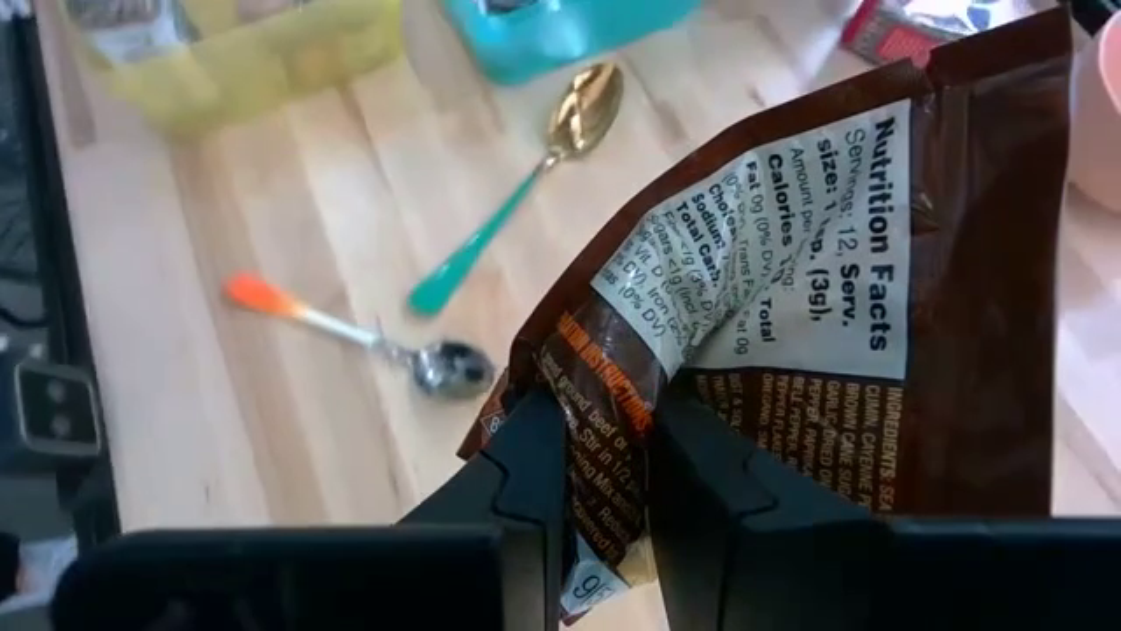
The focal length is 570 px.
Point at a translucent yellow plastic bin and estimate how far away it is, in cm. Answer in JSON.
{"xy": [263, 62], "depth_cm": 34.5}
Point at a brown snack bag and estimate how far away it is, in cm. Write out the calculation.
Pixel: (815, 279)
Edges: (502, 379), (1052, 262)
Span in pixels = sqrt((1052 - 502)^2 + (379 - 262)^2) = 562 px
Actual span ≈ 9.2 cm
Depth = focal length * actual span / span in pixels = 570 * 9.2 / 562 = 9.3 cm
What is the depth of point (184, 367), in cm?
31.6
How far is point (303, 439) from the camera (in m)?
0.306
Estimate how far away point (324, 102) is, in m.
0.385
